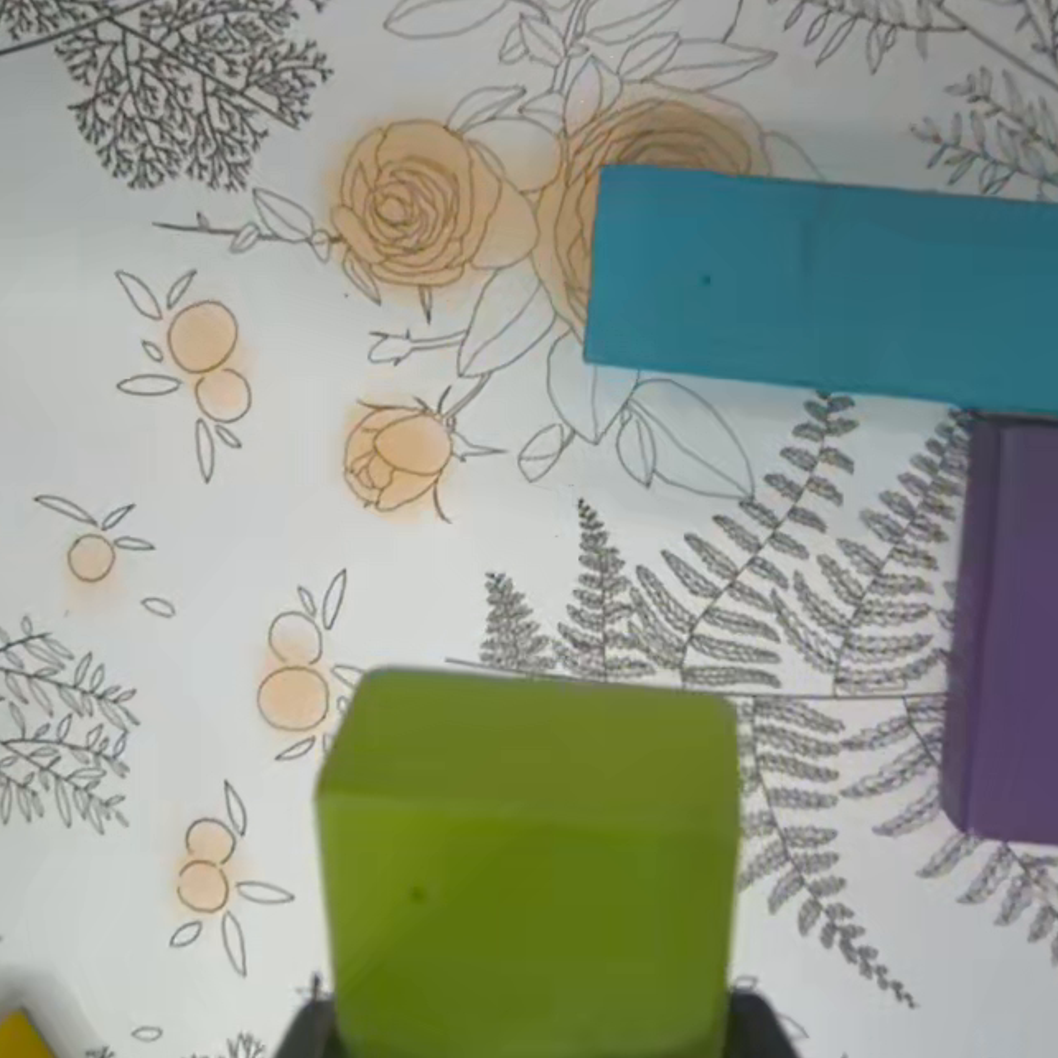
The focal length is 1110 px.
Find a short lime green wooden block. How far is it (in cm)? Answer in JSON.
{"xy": [526, 806], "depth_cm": 8.0}
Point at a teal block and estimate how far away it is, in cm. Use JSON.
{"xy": [999, 305], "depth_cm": 16.5}
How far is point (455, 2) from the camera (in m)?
0.184
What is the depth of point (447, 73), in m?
0.185
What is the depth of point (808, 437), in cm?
18.3
